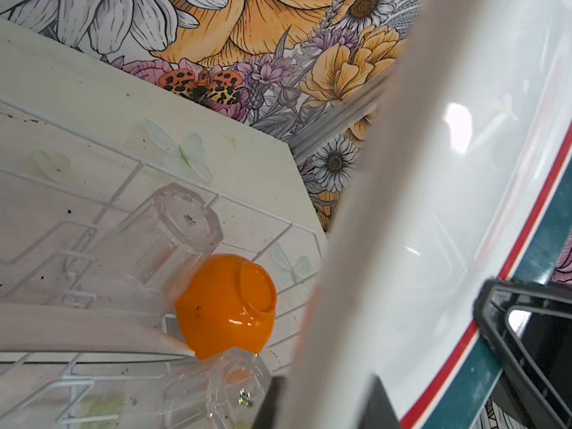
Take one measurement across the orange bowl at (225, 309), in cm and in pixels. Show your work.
True span ≈ 9.7 cm
Edge pixels: (175, 310), (276, 300)
Span in the image = √((276 - 175)² + (310 - 300)²) = 101 px
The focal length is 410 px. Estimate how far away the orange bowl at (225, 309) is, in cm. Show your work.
Depth = focal length · true span / span in the image = 410 · 9.7 / 101 = 39.4 cm
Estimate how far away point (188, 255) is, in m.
0.321
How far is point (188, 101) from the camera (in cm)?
65.1
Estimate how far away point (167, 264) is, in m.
0.313
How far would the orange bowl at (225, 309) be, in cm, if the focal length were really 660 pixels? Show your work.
Depth = focal length · true span / span in the image = 660 · 9.7 / 101 = 63.4 cm
